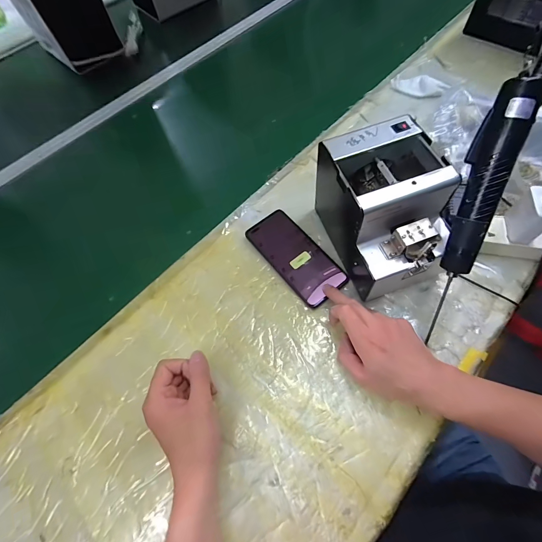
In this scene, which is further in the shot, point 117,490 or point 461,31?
point 461,31

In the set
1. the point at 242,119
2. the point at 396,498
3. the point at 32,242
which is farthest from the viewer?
the point at 242,119

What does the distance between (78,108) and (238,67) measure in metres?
0.500

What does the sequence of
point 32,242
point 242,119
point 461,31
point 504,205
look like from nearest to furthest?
point 504,205
point 461,31
point 32,242
point 242,119

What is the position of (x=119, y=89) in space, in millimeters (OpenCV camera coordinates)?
(-433, -522, 855)

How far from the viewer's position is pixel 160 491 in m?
0.336

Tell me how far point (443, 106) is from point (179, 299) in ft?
1.885

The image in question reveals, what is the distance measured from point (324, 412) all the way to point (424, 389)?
12.0cm

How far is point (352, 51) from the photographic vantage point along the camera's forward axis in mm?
795

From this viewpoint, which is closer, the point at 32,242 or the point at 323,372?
the point at 323,372

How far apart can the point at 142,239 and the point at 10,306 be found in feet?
1.449

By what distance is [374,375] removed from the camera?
333mm

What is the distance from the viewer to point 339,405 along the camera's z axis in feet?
1.173

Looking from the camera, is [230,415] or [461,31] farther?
[461,31]

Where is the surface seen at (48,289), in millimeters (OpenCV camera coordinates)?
(-573, 48, 772)

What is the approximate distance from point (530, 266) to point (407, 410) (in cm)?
27.6

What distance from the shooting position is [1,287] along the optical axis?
0.682 m

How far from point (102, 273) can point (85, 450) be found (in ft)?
2.085

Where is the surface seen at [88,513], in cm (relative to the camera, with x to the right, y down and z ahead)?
(-20.4, 27.2, 33.1)

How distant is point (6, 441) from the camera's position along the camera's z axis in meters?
0.371

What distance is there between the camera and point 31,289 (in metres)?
0.738

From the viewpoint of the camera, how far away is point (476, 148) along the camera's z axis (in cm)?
29.8

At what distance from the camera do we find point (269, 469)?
33.4 centimetres
